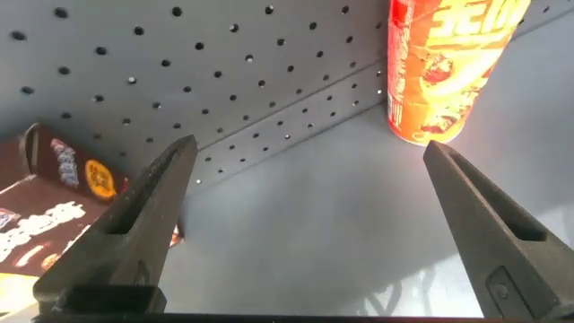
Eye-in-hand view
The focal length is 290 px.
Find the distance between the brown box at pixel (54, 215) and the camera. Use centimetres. It's roughly 18.3 cm from the lens.
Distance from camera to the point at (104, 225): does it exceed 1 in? Yes.
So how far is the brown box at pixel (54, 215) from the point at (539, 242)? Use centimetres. ~23.8 cm
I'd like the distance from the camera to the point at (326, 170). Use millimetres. I'd estimate 282 mm.
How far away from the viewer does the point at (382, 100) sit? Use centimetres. Estimated at 29.7 cm.
